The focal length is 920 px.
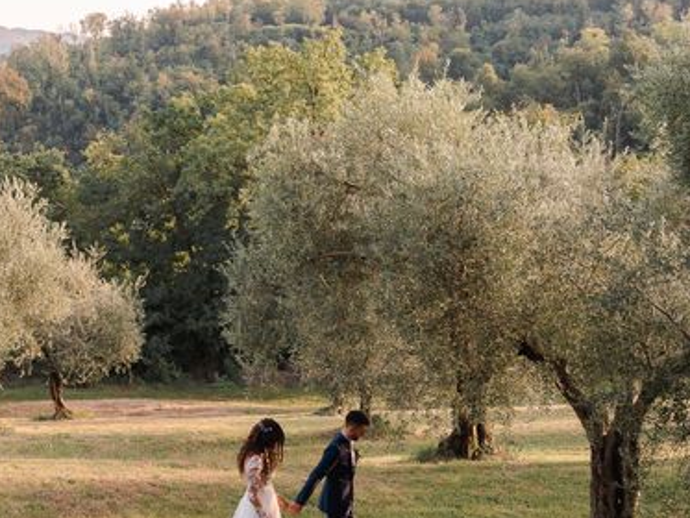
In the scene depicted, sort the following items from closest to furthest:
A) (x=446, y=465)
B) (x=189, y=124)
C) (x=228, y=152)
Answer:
1. (x=446, y=465)
2. (x=228, y=152)
3. (x=189, y=124)

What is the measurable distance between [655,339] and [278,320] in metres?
24.6

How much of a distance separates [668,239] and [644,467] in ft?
12.8

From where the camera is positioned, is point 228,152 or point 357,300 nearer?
point 357,300

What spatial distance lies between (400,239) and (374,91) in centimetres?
1294

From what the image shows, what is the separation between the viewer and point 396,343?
24.6 meters

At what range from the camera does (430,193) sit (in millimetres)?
17832

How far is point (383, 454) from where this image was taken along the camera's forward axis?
3104cm

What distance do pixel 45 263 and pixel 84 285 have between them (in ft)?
21.0

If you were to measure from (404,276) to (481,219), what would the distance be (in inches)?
71.4

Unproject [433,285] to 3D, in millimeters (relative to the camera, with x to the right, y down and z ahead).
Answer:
(1600, 488, 17062)

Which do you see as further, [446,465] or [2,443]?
[2,443]

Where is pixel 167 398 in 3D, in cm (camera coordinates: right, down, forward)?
(-1166, 918, 5960)

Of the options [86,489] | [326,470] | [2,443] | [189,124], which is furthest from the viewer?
[189,124]

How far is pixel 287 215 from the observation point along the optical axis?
2799cm

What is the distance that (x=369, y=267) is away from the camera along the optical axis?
87.9 feet

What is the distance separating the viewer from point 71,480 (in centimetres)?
1986

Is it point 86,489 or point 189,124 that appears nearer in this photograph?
point 86,489

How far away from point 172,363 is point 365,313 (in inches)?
1826

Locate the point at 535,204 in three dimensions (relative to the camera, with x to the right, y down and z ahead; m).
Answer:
(3.44, -1.00, 17.21)

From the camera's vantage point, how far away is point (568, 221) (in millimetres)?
16629

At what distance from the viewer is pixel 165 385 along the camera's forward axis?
68.2 metres

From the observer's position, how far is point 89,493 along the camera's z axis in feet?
62.7
